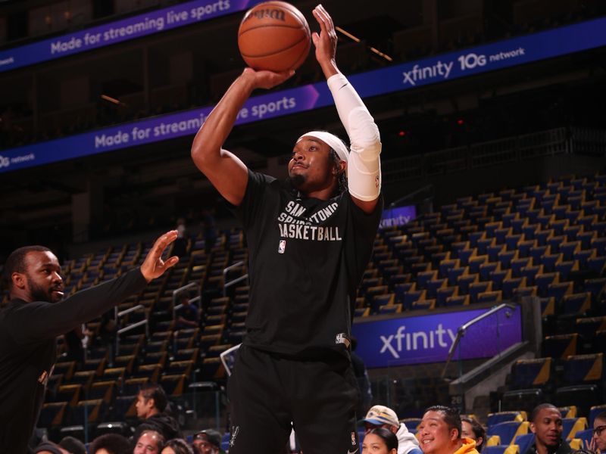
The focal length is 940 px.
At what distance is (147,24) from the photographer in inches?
894

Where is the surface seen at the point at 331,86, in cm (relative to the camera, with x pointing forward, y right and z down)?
(345, 10, -52)

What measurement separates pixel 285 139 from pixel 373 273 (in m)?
7.99

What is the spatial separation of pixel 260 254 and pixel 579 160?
17650 mm

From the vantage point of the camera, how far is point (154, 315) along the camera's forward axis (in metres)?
18.6

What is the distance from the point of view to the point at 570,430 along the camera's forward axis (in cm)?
798

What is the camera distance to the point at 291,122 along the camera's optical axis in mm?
21656

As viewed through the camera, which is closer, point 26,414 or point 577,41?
point 26,414

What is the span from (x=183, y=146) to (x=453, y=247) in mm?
8825

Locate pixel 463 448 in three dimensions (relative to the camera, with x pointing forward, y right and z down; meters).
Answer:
(5.70, 0.98, 1.34)

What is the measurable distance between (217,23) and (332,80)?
20.9 meters

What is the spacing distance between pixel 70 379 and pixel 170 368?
1.92 metres

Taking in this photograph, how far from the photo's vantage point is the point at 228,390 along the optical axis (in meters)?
3.26

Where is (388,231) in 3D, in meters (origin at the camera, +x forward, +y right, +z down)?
(18.86, 1.71, 0.08)

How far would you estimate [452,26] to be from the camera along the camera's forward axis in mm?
21984

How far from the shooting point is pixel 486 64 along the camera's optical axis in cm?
1817

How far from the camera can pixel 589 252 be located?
542 inches

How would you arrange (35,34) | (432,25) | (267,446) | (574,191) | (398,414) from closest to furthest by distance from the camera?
(267,446) < (398,414) < (574,191) < (432,25) < (35,34)

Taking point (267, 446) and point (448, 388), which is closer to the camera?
point (267, 446)

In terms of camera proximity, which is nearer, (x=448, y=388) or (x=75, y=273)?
(x=448, y=388)

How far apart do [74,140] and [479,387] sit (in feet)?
50.6

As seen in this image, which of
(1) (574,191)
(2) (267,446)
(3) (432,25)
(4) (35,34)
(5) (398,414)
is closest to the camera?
(2) (267,446)

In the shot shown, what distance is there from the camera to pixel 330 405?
310 centimetres
